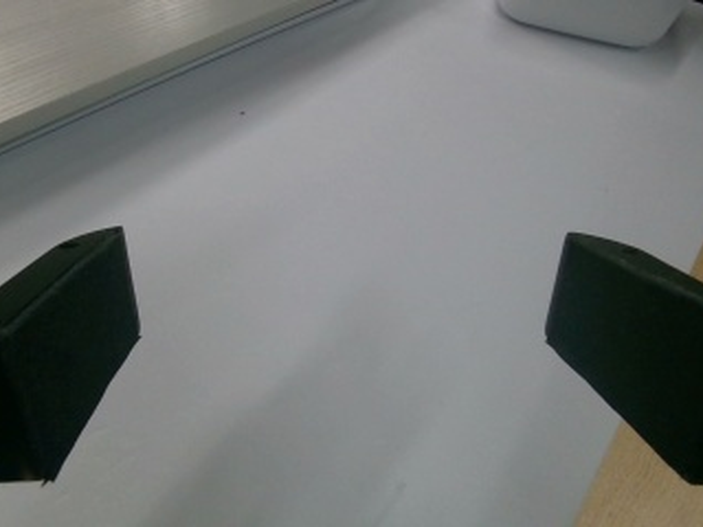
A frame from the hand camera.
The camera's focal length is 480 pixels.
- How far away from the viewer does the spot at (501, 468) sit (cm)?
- 15.3 centimeters
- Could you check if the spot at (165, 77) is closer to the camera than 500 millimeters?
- yes
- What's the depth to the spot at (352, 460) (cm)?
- 14.6 centimeters
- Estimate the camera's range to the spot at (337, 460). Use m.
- 0.145 meters
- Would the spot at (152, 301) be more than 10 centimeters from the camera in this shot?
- yes
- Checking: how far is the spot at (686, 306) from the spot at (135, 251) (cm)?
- 17.1 centimeters
